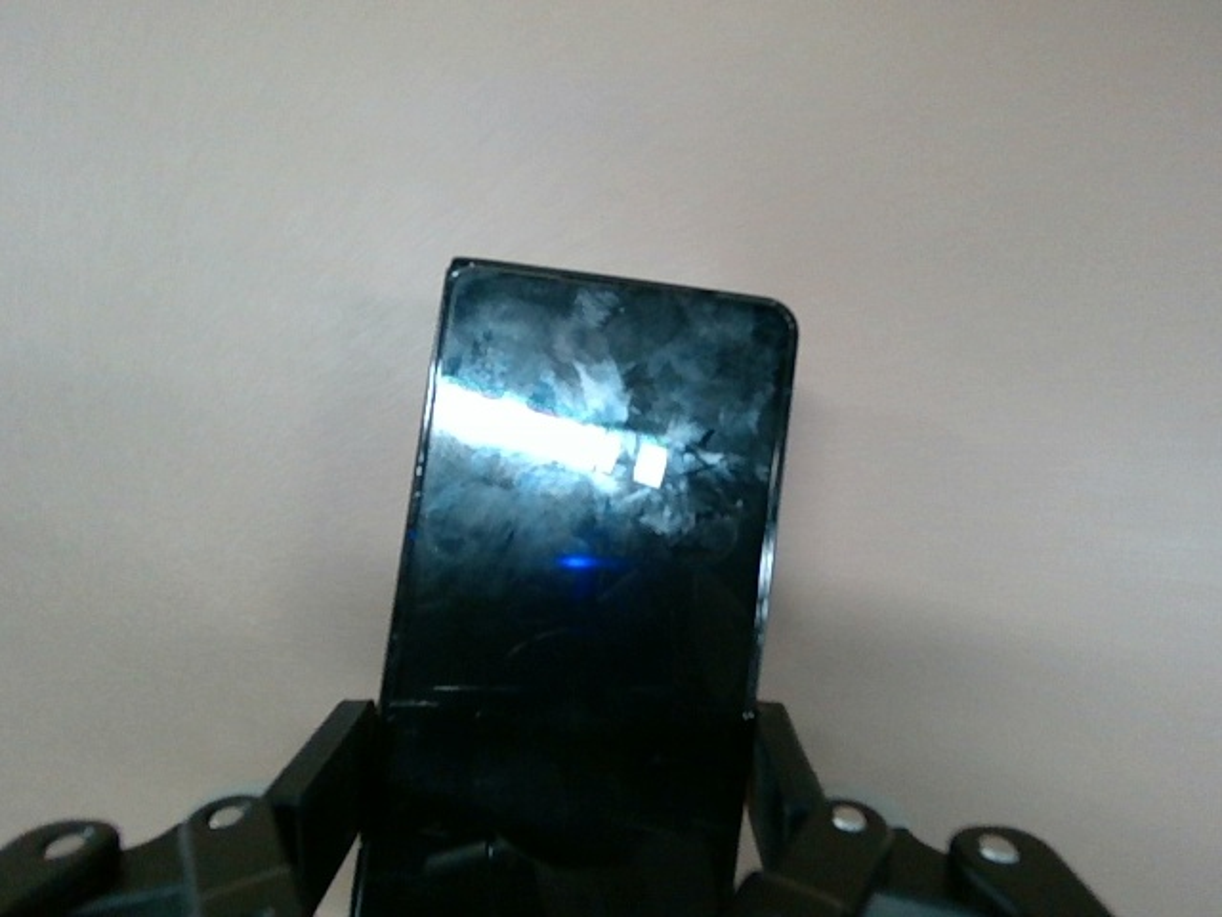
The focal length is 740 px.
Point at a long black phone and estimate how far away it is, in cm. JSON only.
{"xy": [569, 677], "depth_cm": 13.5}
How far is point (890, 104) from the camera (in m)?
0.198
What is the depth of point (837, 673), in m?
0.195
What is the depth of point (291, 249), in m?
0.195
